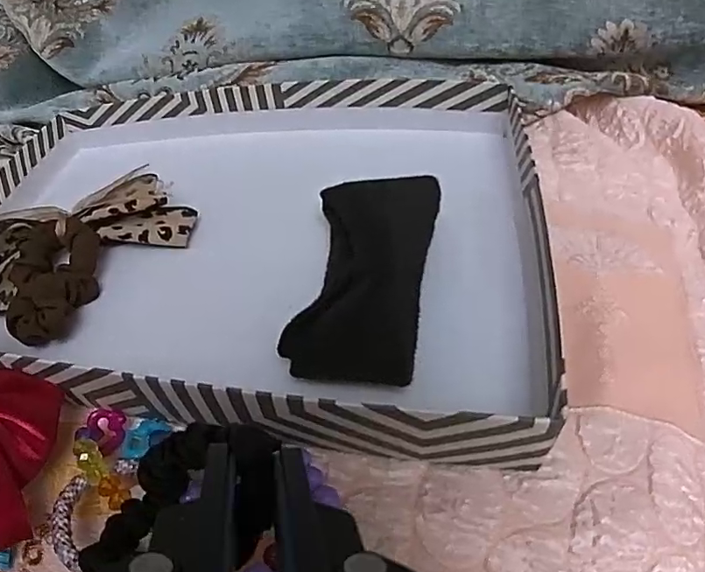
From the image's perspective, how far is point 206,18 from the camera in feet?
1.291

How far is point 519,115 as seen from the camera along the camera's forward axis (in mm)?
274

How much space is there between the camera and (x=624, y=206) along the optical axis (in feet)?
0.912

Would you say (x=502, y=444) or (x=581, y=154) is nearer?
(x=502, y=444)

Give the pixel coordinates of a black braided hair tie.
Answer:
[173, 479]

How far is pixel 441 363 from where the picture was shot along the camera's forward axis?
0.212 meters

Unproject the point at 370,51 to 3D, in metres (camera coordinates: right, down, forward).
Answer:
(0.019, -0.175, 0.376)

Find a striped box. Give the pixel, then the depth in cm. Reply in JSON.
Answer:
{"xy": [410, 431], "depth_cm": 16.6}

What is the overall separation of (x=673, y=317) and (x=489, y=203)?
0.113 meters

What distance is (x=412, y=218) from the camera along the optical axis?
0.220m

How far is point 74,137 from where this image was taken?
0.370m

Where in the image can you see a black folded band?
(366, 287)

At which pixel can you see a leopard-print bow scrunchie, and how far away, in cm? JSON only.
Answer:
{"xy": [68, 261], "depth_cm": 26.6}

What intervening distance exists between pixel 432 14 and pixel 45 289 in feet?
1.044

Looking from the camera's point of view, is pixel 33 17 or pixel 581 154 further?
pixel 33 17

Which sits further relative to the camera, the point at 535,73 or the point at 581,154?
the point at 535,73

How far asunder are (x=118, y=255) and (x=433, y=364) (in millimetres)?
180

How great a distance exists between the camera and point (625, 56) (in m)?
0.340

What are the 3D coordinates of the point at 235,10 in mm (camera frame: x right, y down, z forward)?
(-84, -223, 383)

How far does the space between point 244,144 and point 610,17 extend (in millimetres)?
284

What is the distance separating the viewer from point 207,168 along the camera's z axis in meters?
0.328
